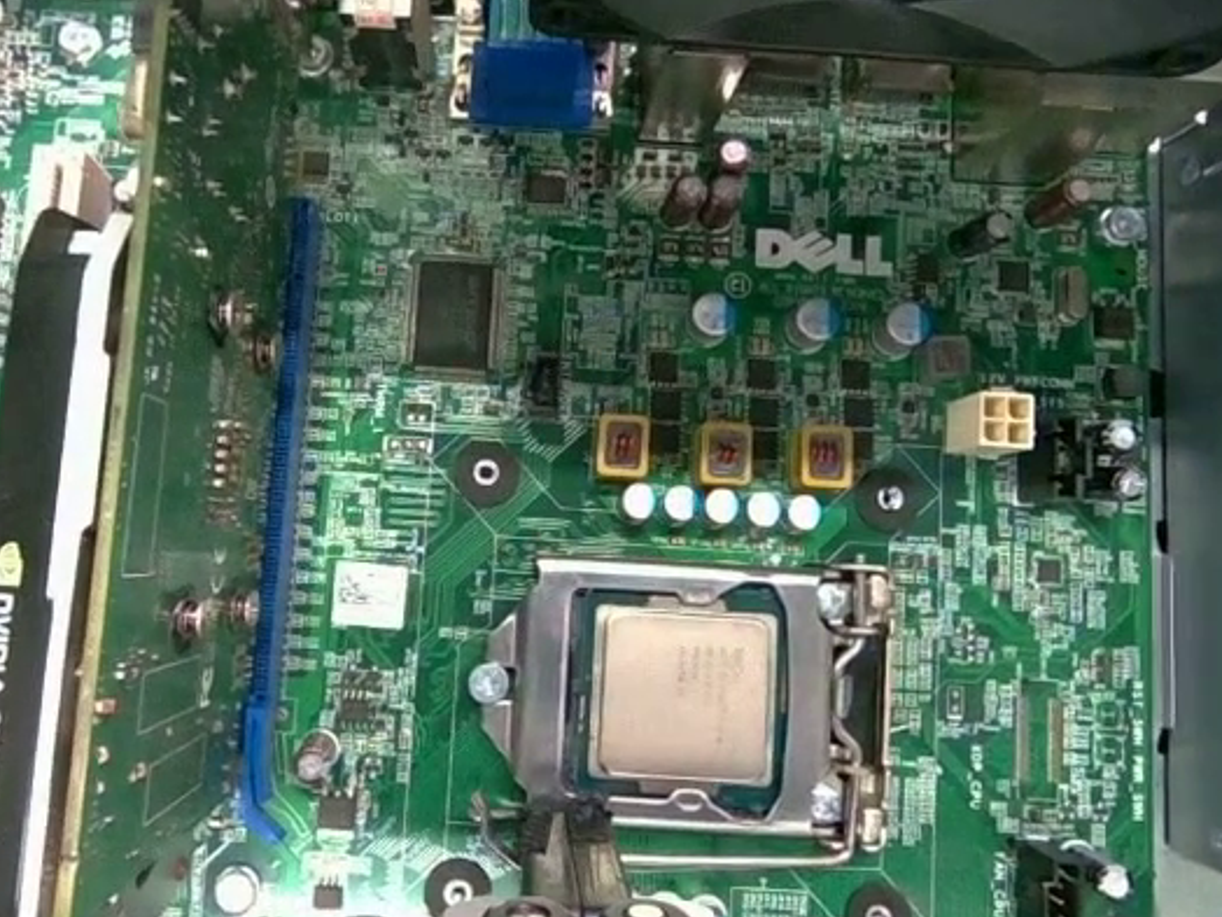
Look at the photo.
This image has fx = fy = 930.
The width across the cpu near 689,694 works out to 1.3 in.
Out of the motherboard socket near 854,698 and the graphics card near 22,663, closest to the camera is the graphics card.
